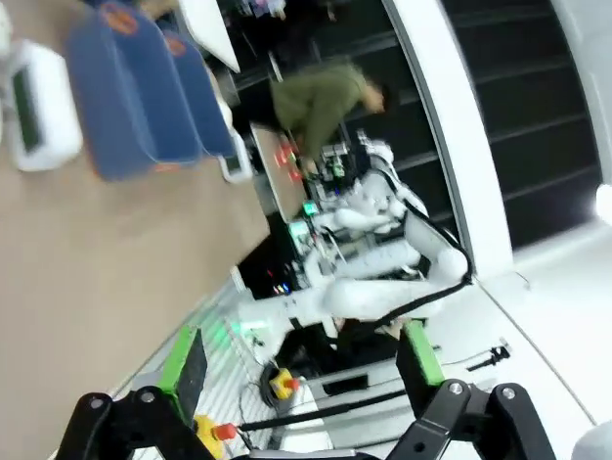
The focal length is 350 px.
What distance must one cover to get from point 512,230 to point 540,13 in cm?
307.8

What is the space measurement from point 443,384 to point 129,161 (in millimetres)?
453

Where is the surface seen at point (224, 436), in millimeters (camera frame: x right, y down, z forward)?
(-165, 415, 619)

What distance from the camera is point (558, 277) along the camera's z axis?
3.493 meters

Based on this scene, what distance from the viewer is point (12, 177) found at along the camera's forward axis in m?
0.288

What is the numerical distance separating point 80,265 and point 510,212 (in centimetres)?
488.4

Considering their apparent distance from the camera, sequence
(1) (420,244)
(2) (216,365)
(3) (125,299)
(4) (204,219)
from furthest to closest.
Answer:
1. (1) (420,244)
2. (2) (216,365)
3. (4) (204,219)
4. (3) (125,299)

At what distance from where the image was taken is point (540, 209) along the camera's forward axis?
413.2 centimetres

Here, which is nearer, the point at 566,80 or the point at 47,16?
the point at 47,16

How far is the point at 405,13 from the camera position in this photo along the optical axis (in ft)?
11.978

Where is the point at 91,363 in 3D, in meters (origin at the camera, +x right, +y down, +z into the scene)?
(-0.245, 0.151, 0.333)

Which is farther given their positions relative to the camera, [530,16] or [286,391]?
[530,16]

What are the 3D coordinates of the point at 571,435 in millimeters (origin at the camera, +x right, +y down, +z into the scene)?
(1837, 1399, 1637)

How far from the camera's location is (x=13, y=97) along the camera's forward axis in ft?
0.924

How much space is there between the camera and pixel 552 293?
329.8cm

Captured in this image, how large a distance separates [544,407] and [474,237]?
262.4cm

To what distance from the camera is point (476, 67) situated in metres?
3.754

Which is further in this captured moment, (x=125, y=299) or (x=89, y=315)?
(x=125, y=299)

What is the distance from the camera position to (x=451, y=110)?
12.882 ft

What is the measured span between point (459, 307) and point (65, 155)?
176.78 inches

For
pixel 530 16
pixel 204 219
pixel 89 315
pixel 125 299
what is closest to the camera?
pixel 89 315

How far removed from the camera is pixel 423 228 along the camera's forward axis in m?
1.067

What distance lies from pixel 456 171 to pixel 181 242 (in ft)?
13.605
